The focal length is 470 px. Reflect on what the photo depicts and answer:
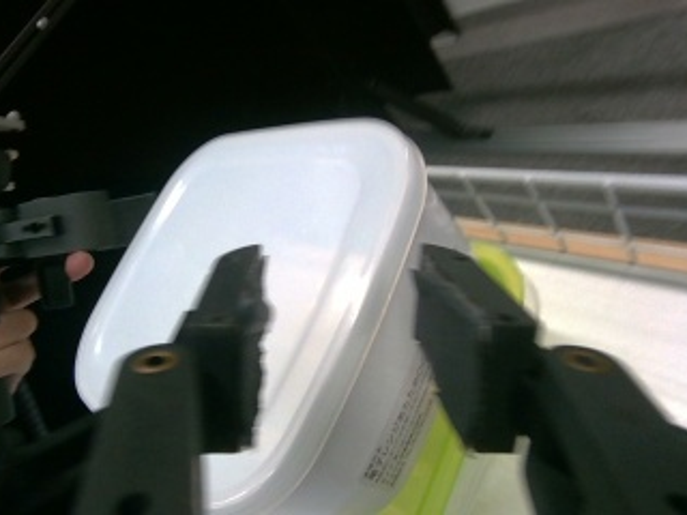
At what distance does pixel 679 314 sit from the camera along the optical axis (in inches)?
6.83

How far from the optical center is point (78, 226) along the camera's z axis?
0.611 feet

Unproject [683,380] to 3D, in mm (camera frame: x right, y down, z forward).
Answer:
(111, 41, 163)

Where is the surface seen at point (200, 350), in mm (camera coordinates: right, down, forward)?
(-22, 14, 70)

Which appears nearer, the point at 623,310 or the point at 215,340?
the point at 215,340

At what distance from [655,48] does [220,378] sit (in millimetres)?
1616

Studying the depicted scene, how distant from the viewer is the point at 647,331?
0.577 feet

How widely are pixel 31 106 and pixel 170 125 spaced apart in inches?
12.46

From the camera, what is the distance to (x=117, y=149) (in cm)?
106.6

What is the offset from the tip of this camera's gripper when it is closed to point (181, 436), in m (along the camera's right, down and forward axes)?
(-0.017, 0.014, -0.062)

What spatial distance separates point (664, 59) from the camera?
129.1 centimetres

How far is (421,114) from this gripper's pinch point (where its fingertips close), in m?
1.53

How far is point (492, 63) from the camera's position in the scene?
165.3 centimetres

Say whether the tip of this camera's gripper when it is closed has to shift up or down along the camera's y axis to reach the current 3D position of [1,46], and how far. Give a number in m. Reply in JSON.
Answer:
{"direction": "up", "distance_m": 0.429}

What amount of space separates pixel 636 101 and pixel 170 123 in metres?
1.20

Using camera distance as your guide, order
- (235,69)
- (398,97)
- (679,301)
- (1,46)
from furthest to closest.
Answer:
(398,97) → (235,69) → (1,46) → (679,301)

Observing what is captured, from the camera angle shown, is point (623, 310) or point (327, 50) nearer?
point (623, 310)

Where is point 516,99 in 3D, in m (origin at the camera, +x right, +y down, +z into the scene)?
(0.536, -0.495, 1.509)

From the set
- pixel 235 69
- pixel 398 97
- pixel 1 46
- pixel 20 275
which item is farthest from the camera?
pixel 398 97

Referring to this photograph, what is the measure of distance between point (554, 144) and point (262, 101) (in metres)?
0.82

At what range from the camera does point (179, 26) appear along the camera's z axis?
1.11m

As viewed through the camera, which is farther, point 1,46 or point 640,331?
point 1,46

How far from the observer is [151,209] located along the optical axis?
0.22m

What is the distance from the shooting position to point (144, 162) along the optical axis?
3.675 feet

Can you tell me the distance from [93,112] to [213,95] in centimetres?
32.1

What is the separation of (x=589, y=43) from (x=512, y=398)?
1680mm

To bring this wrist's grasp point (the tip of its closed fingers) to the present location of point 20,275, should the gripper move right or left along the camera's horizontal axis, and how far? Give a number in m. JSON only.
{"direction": "left", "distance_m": 0.166}
